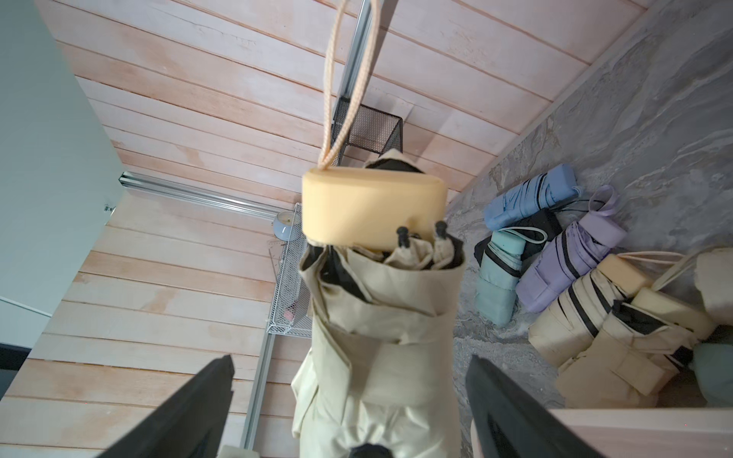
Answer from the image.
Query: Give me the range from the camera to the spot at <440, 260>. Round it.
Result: 9 cm
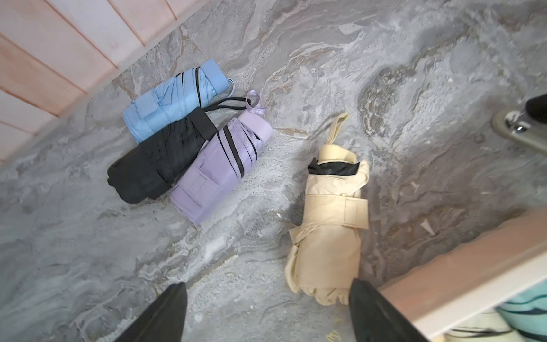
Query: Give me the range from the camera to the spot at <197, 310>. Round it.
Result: 28 cm
